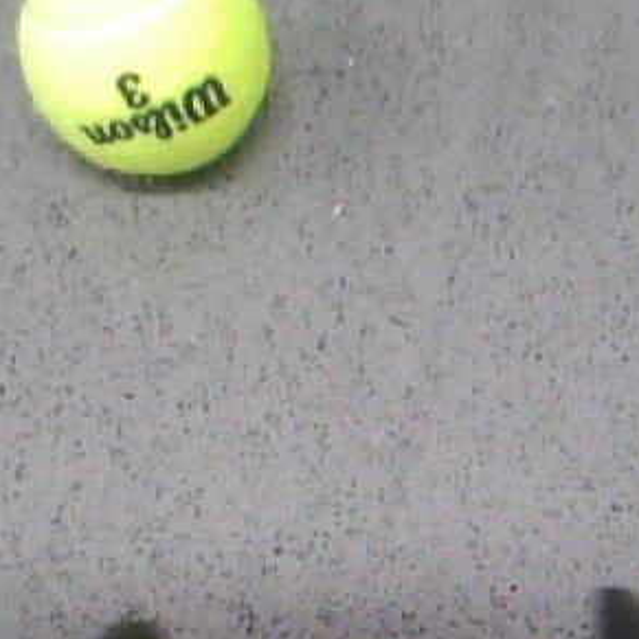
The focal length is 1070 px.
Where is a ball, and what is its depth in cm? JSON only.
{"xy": [143, 53], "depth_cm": 27.5}
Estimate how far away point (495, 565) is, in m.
0.283
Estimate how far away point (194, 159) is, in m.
0.304
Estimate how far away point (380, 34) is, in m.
0.359
